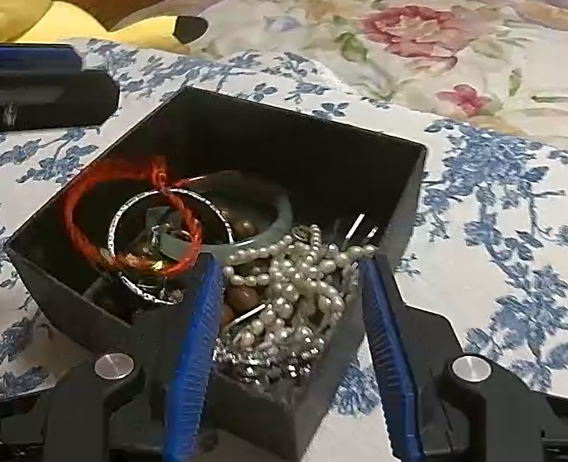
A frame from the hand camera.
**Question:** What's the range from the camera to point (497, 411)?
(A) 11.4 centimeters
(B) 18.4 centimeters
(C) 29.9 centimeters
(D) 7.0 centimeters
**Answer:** (D)

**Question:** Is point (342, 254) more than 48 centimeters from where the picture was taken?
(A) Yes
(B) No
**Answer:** (B)

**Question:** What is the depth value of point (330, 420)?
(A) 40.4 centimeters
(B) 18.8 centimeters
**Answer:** (B)

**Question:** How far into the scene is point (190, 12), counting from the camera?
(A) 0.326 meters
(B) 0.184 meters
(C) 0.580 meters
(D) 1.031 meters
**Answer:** (D)

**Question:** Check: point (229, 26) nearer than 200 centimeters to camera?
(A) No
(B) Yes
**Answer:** (B)

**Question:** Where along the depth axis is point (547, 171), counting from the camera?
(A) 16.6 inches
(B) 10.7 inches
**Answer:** (B)

